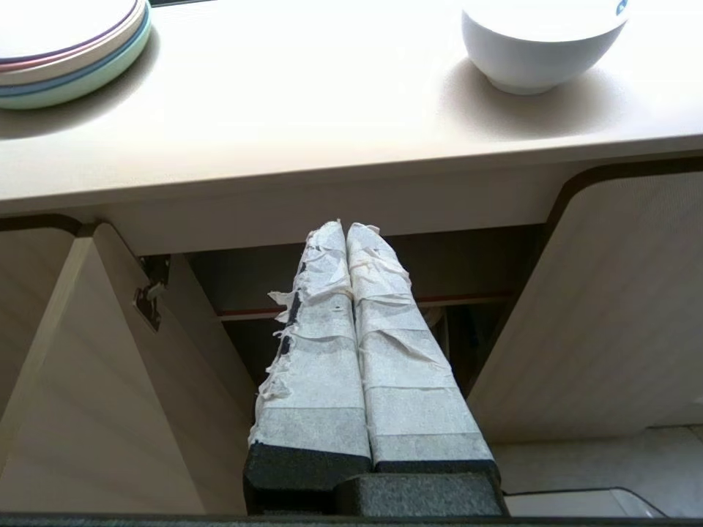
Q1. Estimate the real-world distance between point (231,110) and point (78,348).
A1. approx. 22.9 centimeters

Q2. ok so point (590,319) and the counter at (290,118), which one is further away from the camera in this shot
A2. point (590,319)

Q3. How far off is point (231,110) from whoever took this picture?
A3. approx. 39.7 centimeters

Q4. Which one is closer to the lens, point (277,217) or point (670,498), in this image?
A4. point (277,217)

